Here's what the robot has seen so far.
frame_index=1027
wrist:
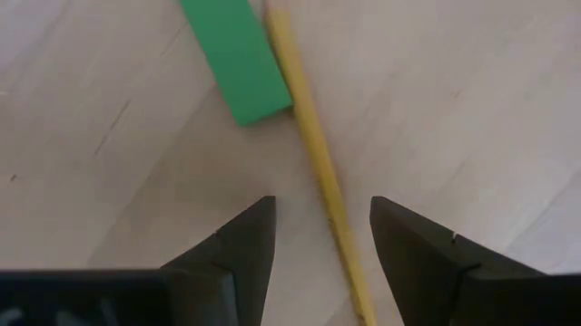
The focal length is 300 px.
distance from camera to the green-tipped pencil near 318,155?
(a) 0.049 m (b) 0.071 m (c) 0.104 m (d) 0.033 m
(c)
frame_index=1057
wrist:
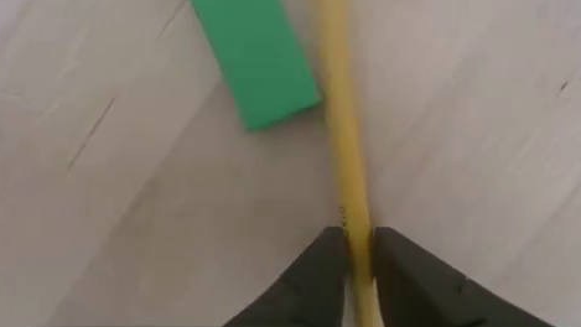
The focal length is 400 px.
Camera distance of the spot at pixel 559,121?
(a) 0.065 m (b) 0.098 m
(b)
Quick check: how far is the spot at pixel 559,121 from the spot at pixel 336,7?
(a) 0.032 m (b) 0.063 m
(b)
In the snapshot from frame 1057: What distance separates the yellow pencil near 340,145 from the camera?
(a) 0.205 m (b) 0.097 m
(b)
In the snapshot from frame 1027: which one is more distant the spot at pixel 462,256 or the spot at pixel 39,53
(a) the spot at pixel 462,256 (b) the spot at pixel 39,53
(b)
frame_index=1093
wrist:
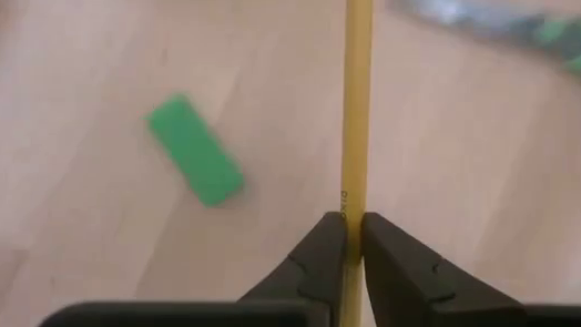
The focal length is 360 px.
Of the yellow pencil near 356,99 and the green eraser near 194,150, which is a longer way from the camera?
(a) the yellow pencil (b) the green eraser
(b)
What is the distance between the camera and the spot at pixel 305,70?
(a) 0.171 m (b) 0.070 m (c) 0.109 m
(a)
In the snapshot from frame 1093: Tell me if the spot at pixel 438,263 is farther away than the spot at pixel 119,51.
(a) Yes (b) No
(b)
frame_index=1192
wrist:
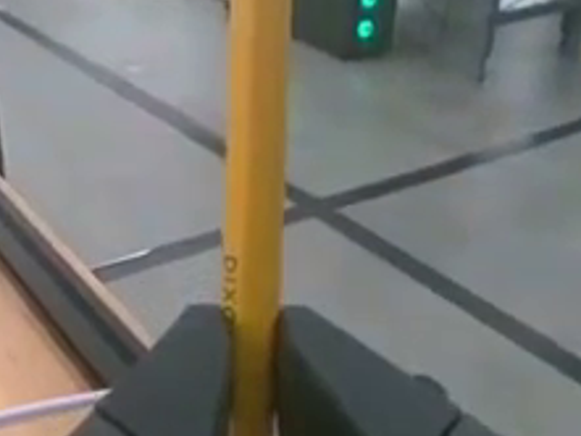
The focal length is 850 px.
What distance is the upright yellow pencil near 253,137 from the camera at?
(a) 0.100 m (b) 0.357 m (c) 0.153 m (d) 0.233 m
(a)
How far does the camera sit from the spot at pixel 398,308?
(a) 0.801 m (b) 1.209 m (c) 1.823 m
(c)
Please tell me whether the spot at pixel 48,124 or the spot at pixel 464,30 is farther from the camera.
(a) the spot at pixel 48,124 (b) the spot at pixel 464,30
(b)
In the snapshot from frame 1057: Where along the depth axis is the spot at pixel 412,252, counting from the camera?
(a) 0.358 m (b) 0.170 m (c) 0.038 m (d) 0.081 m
(d)
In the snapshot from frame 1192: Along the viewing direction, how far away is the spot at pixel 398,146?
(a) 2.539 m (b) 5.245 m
(a)
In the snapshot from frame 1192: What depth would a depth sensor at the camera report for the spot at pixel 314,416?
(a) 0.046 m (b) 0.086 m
(b)
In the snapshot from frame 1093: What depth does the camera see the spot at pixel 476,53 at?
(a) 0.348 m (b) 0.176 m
(b)
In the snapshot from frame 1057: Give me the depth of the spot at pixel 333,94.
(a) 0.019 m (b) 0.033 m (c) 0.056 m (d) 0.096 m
(d)
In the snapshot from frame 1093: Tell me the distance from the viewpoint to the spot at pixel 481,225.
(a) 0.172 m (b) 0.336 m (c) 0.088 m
(a)
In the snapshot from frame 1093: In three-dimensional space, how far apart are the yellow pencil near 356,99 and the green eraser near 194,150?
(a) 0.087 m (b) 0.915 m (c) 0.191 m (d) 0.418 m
(a)
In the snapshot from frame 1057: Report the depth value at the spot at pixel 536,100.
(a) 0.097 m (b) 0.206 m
(a)
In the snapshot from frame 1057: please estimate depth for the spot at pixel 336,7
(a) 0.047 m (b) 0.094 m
(b)
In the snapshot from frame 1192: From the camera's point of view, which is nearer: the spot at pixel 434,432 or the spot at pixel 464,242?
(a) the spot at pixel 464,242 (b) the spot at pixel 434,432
(b)
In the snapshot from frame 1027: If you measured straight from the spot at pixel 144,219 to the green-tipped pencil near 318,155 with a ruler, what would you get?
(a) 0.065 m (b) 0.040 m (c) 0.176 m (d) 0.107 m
(a)
